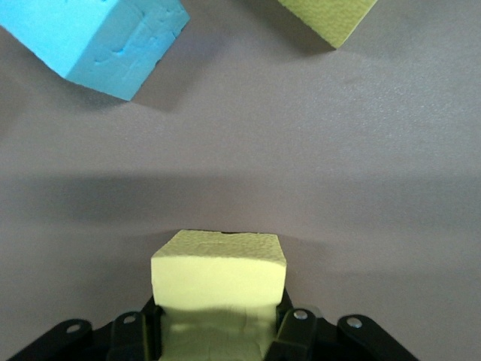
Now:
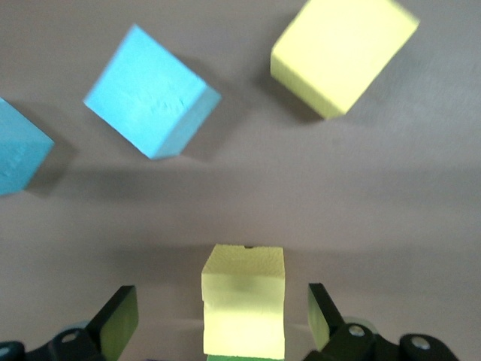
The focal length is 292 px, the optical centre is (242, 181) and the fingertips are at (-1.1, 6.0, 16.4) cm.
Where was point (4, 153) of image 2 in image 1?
out of view
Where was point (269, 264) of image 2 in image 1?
[260, 248]
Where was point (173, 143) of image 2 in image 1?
[110, 66]
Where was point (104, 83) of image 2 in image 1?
out of view
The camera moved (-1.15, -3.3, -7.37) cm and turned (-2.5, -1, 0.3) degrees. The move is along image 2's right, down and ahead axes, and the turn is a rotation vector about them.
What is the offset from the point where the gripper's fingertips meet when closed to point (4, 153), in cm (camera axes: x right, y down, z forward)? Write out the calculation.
In image 1: out of view, so can't triangulate
Depth by eye: about 21.9 cm
Right of the camera: about -18.1 cm
Down from the camera: about -2.1 cm
Offset = (right, down, depth) - fingertips = (-18.1, -2.1, 21.9) - (-1.1, 6.0, 16.4) = (-17.0, -8.1, 5.5) cm
Between the fingers? no
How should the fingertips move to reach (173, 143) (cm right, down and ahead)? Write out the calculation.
In image 1: (110, 66)
Lens distortion: small
With the camera's turn undone = (110, 66) rotated by (2.5, 1, -0.3) degrees = (113, 53)
Shift in y = 53 - 143 = -90 px
Pixels from centre = 53 - 181 = -128 px
Depth = (focal length * move down - pixels from centre * move ahead) / shift = (292 * (-3.3) - (-128) * (-7.37)) / (-90) = (-963.6 - 943.36) / (-90) = -1906.96 / (-90) = 21.2 cm
Right of the camera = (x - centre x) * depth / focal length = (173 - 242) * 21.2 / 292 = -5.0 cm
Down from the camera = (y - centre y) * depth / focal length = (143 - 181) * 21.2 / 292 = -2.8 cm
Offset = (right, down, depth) - fingertips = (-5.0, -2.8, 21.2) - (-1.1, 6.0, 16.4) = (-3.9, -8.8, 4.8) cm
Between the fingers? no
